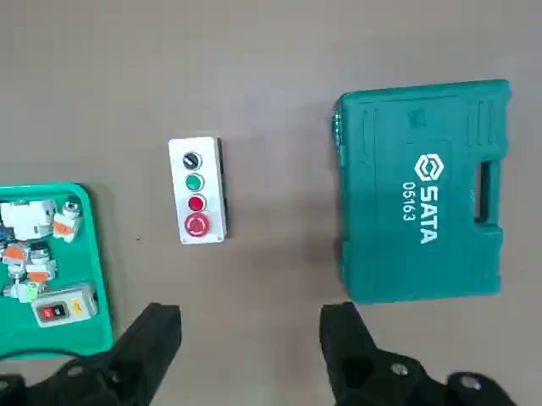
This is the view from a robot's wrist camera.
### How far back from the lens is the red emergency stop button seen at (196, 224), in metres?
about 0.509 m

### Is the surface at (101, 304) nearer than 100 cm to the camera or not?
yep

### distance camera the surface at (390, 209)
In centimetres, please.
about 51.5 cm

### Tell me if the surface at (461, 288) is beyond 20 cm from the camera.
yep

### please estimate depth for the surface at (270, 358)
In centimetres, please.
about 65.0 cm

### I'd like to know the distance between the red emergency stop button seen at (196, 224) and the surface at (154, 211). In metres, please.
about 0.132 m

